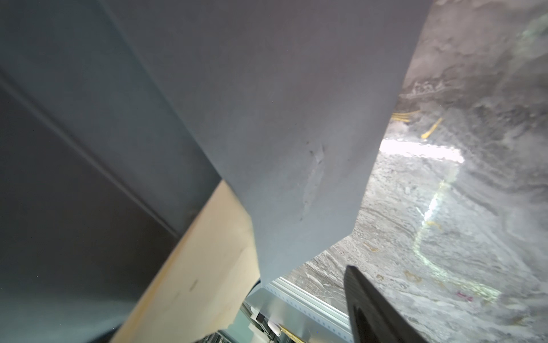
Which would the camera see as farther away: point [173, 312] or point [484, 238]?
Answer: point [484, 238]
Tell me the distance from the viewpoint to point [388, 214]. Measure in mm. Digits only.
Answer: 149
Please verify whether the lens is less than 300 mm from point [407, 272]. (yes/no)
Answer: Yes.
